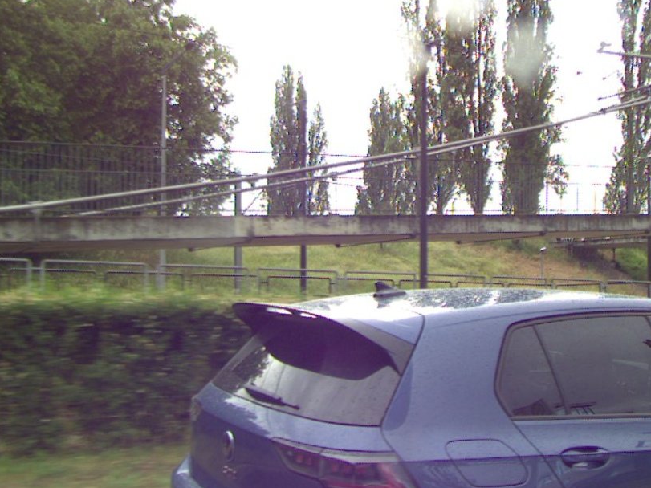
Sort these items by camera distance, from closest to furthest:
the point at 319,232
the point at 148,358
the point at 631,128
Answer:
1. the point at 148,358
2. the point at 319,232
3. the point at 631,128

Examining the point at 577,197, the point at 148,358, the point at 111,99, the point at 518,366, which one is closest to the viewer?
the point at 148,358

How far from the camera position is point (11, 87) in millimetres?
32932

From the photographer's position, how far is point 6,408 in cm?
619

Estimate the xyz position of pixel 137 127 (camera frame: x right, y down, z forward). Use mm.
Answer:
(-8529, -5063, 36365)

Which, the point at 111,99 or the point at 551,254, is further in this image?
the point at 551,254

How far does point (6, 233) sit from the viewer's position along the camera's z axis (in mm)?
12723

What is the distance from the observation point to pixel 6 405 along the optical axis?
6149 mm

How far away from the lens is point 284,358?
2.40m

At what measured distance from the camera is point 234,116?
42297 mm

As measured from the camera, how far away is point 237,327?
2.36 m

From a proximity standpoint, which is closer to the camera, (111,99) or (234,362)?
(234,362)

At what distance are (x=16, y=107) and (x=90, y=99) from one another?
4.59 m

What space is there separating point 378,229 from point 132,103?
73.0 ft

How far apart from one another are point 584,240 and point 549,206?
5046cm

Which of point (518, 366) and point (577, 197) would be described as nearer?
point (518, 366)

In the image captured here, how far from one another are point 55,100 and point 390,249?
27.6m

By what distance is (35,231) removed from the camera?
12911mm

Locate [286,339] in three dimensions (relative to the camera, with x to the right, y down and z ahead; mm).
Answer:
(-119, 286, 2436)

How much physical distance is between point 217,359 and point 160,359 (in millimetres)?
163

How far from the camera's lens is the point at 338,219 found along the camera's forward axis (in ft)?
51.8

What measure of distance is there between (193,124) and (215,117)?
328cm

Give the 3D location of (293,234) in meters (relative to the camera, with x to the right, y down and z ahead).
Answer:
(-0.71, -0.19, 17.49)
